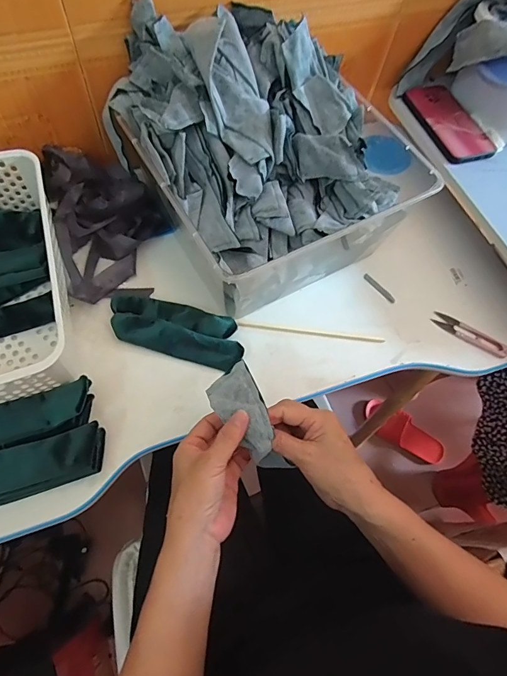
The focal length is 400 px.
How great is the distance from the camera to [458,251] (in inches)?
23.63

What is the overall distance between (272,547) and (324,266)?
36.3 centimetres

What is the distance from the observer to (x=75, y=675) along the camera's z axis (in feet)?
2.148

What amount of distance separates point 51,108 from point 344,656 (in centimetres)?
76.2

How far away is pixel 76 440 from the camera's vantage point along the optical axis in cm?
41.6

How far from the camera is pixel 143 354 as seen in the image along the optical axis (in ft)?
1.629

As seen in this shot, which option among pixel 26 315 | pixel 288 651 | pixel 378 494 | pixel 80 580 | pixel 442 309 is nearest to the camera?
pixel 378 494

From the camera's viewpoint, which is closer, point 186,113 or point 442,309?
point 186,113

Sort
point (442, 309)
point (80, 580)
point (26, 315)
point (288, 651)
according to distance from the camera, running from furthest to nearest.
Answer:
point (80, 580), point (442, 309), point (26, 315), point (288, 651)

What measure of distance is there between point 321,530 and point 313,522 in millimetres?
13

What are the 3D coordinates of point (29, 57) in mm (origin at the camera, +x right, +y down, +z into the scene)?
(-276, -345, 467)

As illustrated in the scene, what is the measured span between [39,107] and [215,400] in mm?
469

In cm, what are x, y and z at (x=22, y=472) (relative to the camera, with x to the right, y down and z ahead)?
(-24.2, 14.0, 40.4)

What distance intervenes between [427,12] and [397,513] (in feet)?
2.318

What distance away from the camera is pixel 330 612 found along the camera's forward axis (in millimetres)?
461

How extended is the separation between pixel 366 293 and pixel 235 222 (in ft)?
0.712

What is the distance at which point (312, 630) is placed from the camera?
45.3 centimetres

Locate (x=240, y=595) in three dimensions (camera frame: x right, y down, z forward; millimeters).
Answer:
(-16, 299, 465)

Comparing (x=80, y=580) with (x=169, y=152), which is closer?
(x=169, y=152)

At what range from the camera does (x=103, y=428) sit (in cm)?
44.7

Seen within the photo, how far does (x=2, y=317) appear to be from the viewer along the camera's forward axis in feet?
1.603

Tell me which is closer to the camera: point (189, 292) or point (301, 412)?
point (301, 412)

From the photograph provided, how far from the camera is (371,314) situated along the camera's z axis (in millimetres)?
551
